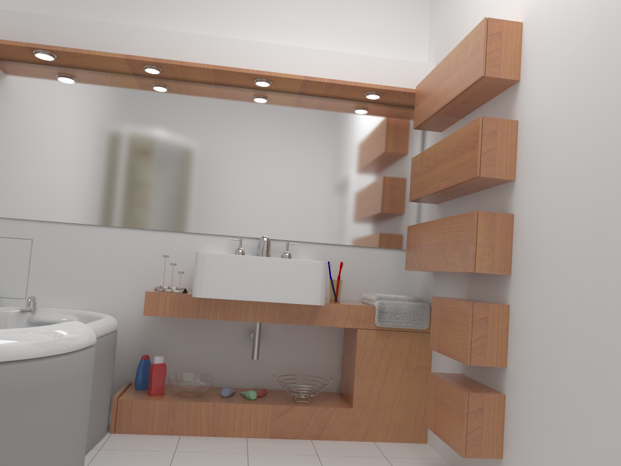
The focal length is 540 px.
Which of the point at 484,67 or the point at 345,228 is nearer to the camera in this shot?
the point at 484,67

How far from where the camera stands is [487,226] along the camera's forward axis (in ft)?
6.99

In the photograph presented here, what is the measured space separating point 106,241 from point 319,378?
1.46 meters

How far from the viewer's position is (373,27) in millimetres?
3347

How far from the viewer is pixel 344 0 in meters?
3.33

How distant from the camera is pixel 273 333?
10.3ft

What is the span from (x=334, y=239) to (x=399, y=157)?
65cm

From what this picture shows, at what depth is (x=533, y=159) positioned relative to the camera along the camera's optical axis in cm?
204

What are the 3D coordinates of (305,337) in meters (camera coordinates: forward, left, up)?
(3.17, 0.03, -0.62)

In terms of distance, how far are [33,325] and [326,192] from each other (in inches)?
69.7

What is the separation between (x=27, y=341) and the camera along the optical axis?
1.45m

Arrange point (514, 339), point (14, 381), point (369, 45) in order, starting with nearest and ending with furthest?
point (14, 381)
point (514, 339)
point (369, 45)

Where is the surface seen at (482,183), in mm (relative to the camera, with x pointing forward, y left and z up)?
(2283, -730, 210)

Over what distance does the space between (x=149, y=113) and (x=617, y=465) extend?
2.77 metres

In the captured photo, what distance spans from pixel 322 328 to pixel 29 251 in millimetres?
1716

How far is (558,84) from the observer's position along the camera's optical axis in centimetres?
191

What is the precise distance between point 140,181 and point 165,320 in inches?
31.7

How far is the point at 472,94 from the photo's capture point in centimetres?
239

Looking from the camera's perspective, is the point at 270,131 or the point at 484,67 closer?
the point at 484,67

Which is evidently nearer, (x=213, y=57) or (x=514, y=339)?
(x=514, y=339)

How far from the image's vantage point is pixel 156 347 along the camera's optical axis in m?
3.06

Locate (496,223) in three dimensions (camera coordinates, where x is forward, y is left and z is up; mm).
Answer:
(2139, -742, 37)

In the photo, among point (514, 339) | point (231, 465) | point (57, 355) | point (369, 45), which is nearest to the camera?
point (57, 355)
